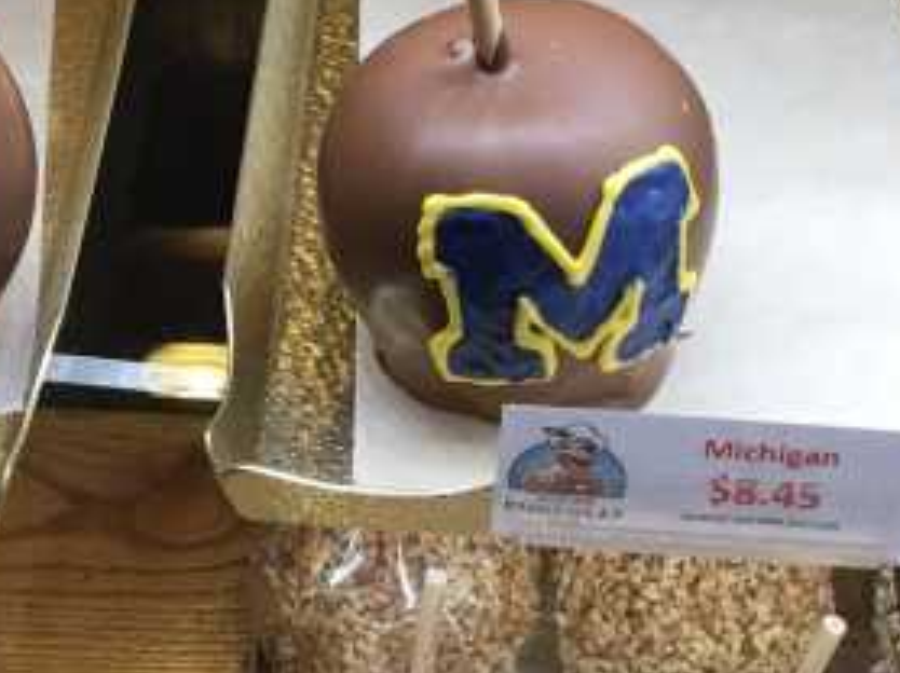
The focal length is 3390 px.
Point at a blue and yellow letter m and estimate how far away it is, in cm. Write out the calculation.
Pixel: (561, 283)
Opposite edges: (428, 341), (684, 237)
Apparent size = √((684 − 428)² + (341 − 237)²) = 276 px
True size ≈ 6.1 cm
Depth = focal length × true size / apparent size = 3390 × 6.1 / 276 = 74.9 cm
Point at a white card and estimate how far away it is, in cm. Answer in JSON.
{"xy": [720, 486], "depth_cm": 72.9}
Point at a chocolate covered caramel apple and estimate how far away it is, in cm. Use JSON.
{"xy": [519, 186], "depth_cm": 73.6}
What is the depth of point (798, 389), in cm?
79.7
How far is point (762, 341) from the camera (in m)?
0.812
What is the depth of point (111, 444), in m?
0.844
